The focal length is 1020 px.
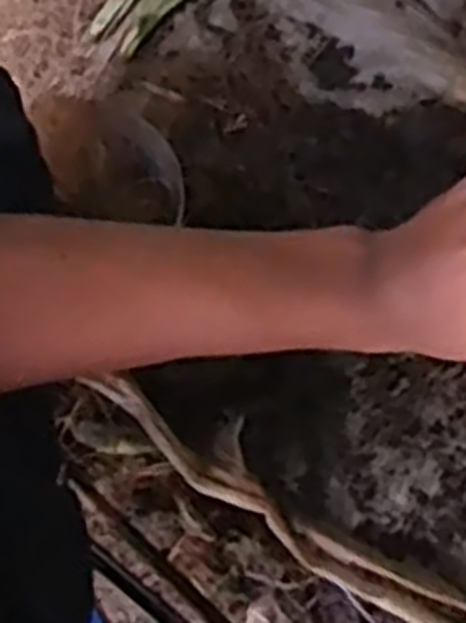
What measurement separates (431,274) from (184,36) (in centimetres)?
51.5

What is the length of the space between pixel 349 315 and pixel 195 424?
1.293 ft

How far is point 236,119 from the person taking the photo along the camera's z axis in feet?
2.760

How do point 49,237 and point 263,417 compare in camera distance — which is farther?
point 263,417

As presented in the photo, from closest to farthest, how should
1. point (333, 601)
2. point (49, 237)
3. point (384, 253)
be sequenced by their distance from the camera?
point (49, 237) → point (384, 253) → point (333, 601)

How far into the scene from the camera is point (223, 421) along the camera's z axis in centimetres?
80.5

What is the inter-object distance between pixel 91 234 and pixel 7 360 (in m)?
0.061

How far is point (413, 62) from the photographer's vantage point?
0.861 m

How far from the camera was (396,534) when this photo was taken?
0.828m

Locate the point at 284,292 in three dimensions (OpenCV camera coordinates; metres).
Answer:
(0.021, -0.008, 0.427)

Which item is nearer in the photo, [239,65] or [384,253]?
[384,253]

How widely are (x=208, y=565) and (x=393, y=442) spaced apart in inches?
6.85

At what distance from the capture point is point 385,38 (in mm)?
869

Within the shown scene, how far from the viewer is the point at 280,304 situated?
426mm

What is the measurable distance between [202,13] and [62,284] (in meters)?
0.548

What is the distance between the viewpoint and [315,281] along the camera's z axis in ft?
1.431

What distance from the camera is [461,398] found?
838 millimetres

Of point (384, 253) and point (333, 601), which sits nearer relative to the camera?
point (384, 253)

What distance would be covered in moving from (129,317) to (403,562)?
0.494 metres

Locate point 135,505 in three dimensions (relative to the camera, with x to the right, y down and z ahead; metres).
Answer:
(-0.077, 0.150, 0.817)

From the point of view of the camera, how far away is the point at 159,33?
0.868 metres

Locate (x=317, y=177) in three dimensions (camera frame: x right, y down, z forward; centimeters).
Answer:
(7.0, -11.2, 85.2)

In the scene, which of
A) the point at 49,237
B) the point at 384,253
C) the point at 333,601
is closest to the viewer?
the point at 49,237
